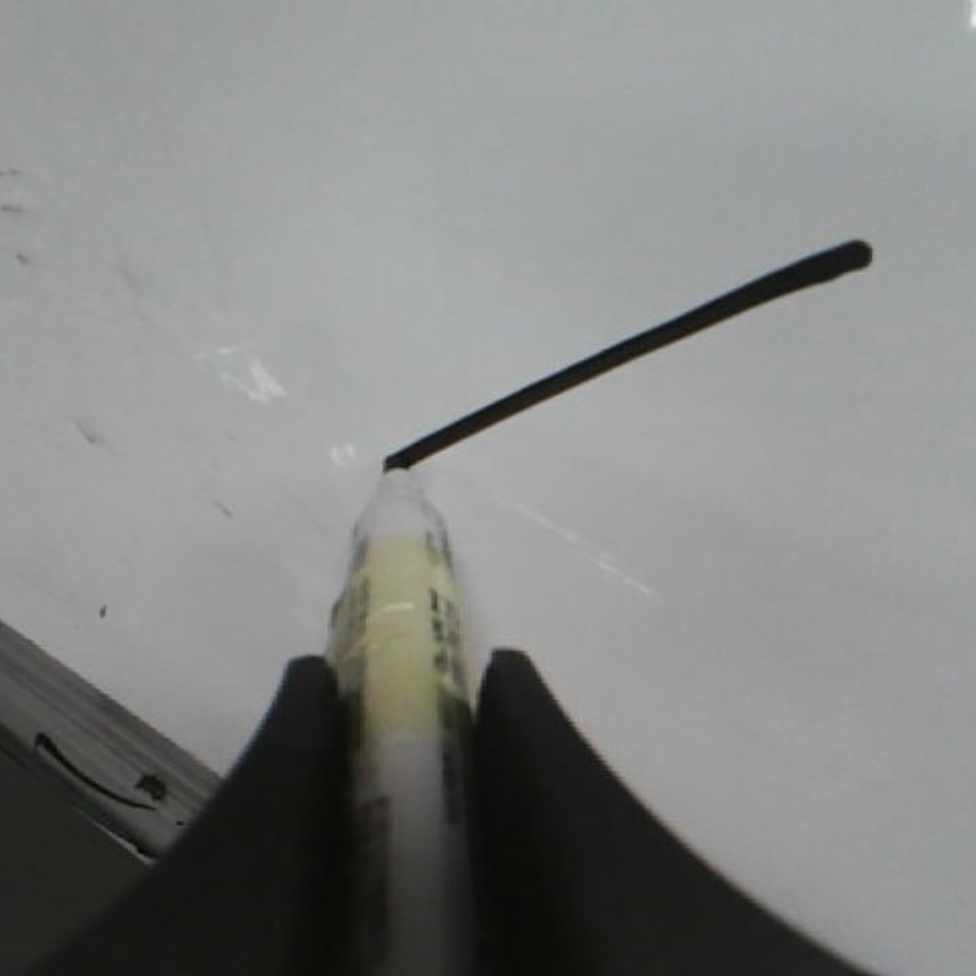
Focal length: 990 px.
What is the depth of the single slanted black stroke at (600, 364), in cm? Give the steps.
Real size ≈ 8.7 cm
Edge pixels: (384, 459), (871, 247)
Size in pixels = √((871 − 384)² + (459 − 247)²) = 531 px
Depth = focal length × real size ÷ size in pixels = 990 × 8.7 ÷ 531 = 16.2 cm
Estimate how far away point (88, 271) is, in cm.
21.4
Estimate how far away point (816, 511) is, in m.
0.155
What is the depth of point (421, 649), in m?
0.115
